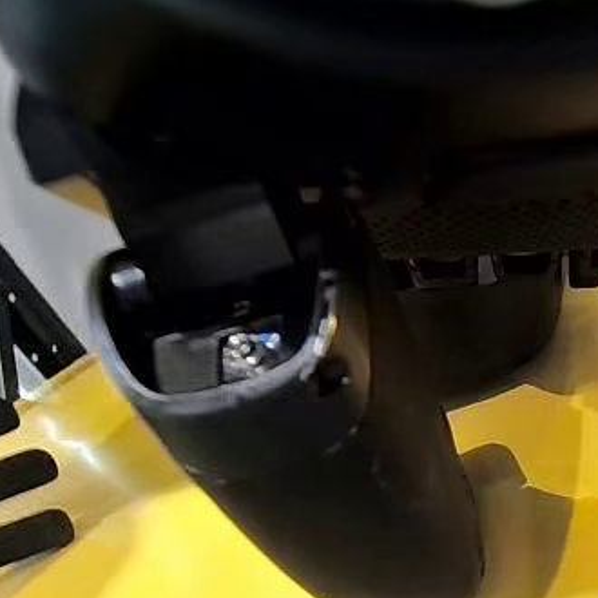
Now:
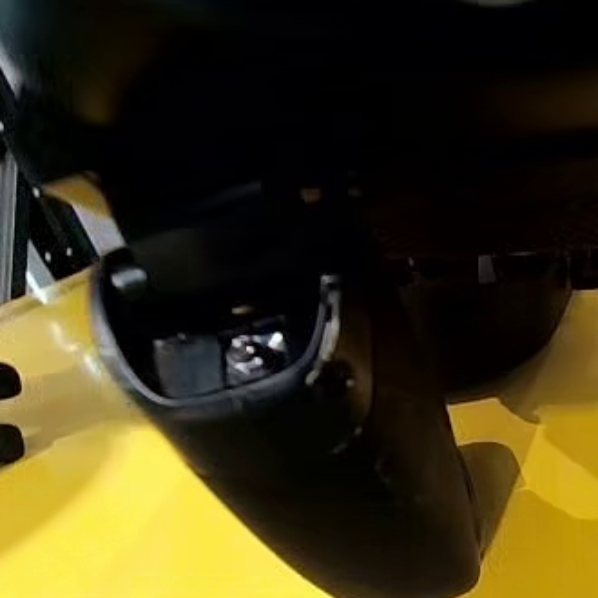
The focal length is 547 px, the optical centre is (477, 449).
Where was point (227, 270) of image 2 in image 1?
on the gripper
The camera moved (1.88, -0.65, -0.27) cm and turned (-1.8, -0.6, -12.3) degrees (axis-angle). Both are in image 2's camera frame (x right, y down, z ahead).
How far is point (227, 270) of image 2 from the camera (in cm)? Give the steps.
Same point in image 1: it moves with the camera, so can't triangulate
Depth by eye ≈ 6.0 cm
